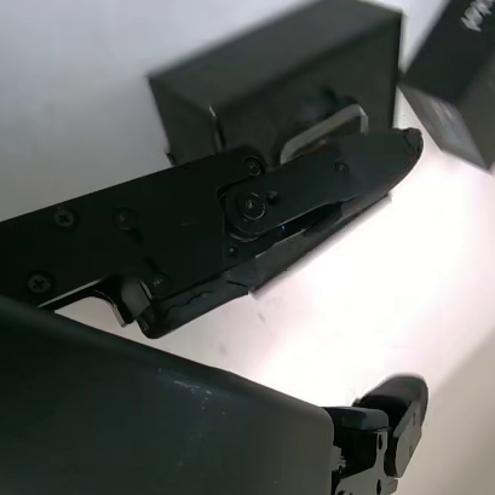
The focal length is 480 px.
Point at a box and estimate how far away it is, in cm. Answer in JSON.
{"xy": [276, 79], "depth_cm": 14.1}
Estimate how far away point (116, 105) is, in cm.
15.3
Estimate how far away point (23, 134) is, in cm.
14.0
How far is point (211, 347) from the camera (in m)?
0.260
